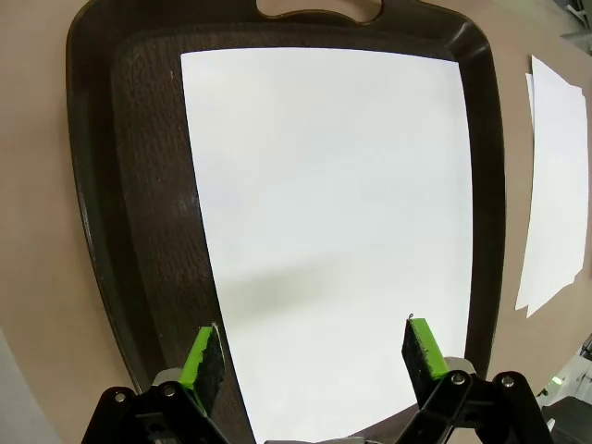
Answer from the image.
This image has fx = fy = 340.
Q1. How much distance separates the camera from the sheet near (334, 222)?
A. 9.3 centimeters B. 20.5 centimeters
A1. B

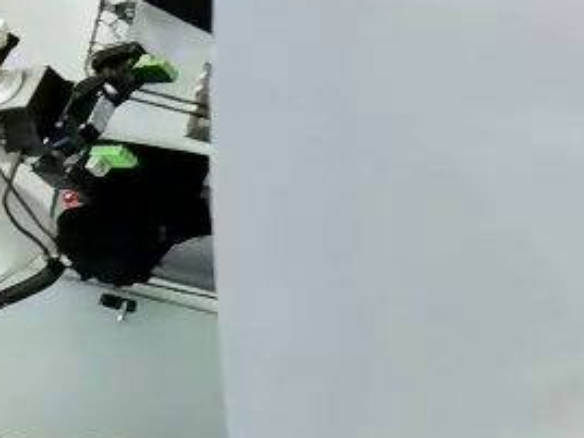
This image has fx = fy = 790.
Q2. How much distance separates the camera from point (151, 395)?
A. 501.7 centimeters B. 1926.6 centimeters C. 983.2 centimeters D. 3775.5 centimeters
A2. A

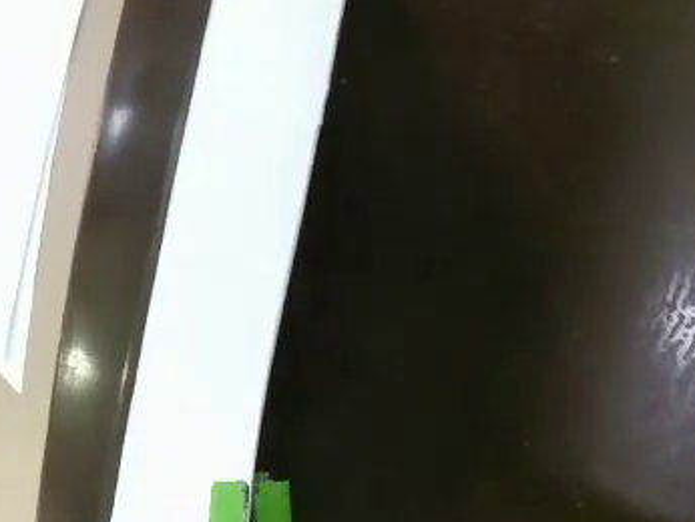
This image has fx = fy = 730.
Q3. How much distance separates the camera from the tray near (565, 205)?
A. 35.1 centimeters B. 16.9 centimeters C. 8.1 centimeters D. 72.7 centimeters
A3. B

